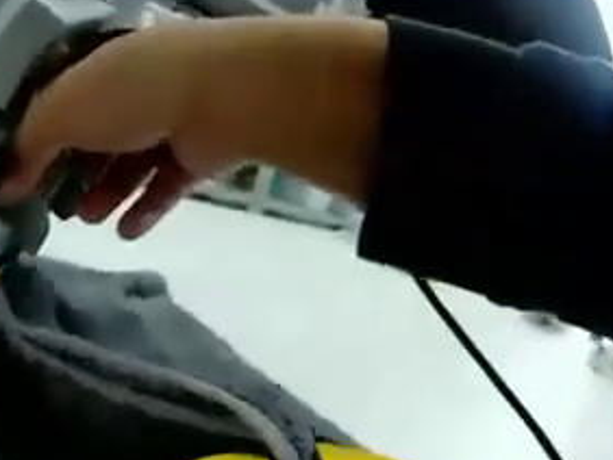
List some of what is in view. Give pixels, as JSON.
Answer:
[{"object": "folded towel", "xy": [107, 419]}]

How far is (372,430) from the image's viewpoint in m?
0.307

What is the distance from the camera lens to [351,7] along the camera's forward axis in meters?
2.906

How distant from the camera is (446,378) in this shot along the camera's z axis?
18.56 inches

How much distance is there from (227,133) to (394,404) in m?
0.292

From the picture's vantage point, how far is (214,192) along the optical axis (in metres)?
2.679

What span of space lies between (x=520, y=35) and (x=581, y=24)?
2.105ft

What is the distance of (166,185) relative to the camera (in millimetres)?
211

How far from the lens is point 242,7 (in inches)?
98.89

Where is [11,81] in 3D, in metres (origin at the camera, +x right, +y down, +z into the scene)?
(-0.115, -0.060, 0.150)

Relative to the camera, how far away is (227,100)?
0.142 meters

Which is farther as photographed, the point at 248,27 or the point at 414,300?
the point at 414,300

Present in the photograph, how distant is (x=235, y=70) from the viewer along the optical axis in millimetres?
137

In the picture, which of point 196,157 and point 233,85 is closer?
point 233,85

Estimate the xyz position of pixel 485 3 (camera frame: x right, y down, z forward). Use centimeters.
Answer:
(145.6, -183.4, 323.1)

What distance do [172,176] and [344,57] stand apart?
105mm

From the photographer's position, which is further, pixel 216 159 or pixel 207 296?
pixel 207 296

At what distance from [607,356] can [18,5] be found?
3.269ft
